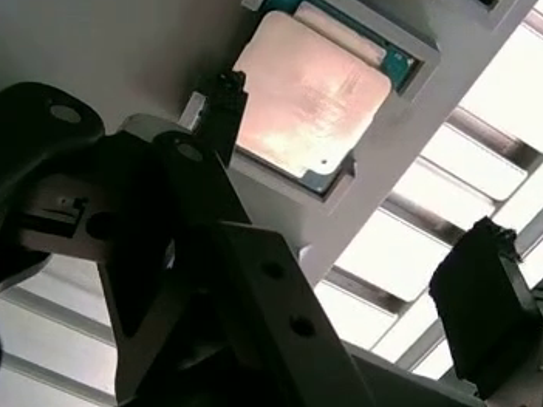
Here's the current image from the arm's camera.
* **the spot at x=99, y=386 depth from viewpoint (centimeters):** 28.6
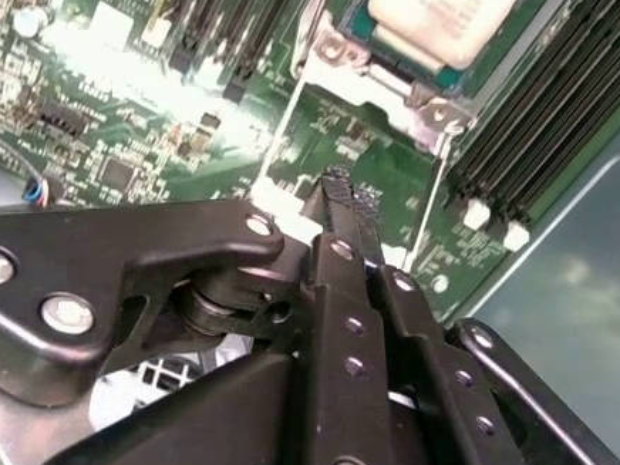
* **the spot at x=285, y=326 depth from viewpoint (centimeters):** 11.2
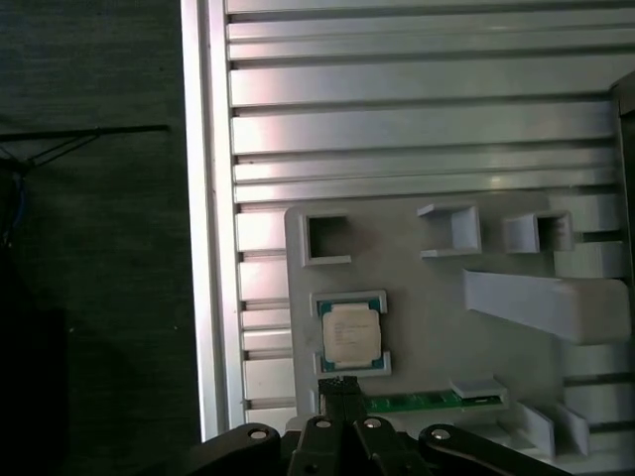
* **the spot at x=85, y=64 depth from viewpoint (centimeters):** 118.5
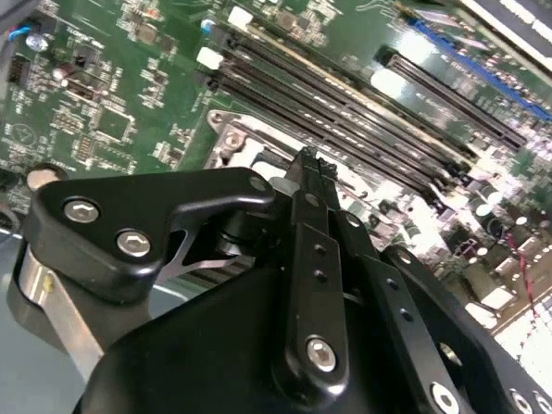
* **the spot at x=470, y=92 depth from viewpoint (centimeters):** 18.3
